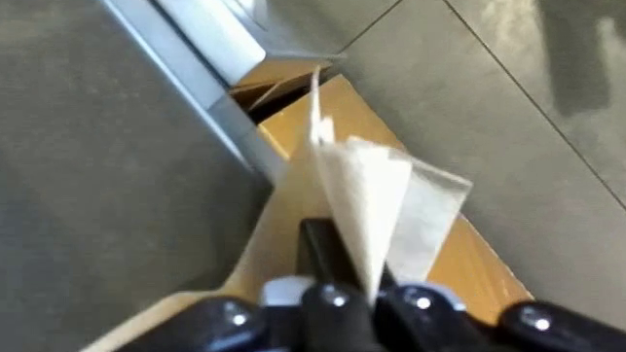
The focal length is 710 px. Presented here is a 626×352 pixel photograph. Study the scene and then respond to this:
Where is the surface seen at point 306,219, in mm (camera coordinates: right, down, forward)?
(-2, 10, 171)

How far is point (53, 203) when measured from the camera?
190mm

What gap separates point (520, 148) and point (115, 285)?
93.8cm

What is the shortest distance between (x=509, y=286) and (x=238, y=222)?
0.765 meters

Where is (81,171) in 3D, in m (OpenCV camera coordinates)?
(-0.063, -0.001, 0.187)

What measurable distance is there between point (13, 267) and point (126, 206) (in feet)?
0.133

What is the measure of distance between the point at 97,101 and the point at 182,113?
0.077 feet

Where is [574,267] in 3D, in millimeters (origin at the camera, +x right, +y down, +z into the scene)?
(372, 134, 1094)

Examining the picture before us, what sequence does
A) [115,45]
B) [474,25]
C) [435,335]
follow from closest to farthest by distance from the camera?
[435,335], [115,45], [474,25]

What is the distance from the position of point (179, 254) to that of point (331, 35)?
88.8 cm

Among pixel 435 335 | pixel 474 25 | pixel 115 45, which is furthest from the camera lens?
pixel 474 25

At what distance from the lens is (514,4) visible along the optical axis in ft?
3.359

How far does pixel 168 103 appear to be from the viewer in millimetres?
182

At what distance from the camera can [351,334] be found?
4.48 inches

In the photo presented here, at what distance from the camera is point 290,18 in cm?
104.5

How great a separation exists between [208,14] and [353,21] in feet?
2.757

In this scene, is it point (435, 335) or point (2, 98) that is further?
point (2, 98)

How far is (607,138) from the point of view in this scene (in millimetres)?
1053

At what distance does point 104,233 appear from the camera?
0.623 feet

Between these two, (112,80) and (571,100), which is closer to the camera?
(112,80)

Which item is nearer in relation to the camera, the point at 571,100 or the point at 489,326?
the point at 489,326

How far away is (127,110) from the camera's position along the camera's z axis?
0.601 ft

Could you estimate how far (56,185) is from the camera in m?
0.189
